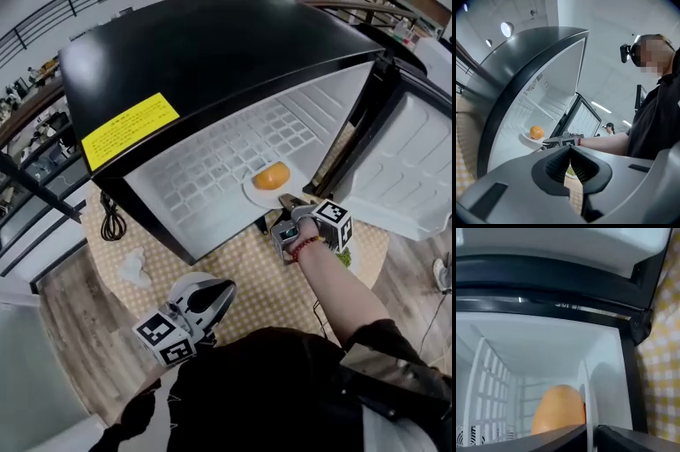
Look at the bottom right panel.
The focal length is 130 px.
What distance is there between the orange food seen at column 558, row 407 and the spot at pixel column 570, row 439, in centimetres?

~4.5 cm

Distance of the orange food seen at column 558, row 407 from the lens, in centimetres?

~11.6 cm

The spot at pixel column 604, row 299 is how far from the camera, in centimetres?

~12.6 cm

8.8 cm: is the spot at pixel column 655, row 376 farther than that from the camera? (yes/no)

yes

